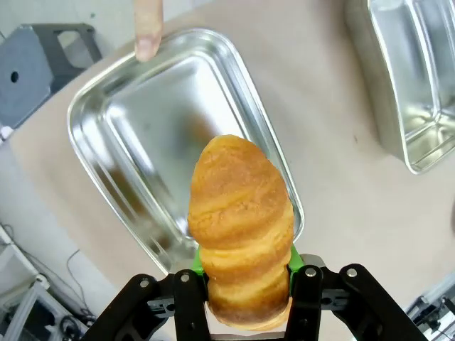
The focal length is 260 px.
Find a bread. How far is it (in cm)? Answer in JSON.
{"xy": [240, 216], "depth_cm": 9.8}
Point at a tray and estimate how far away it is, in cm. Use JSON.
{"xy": [143, 120], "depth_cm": 20.7}
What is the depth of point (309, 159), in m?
0.24
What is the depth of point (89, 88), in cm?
14.5
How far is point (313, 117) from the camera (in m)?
0.23
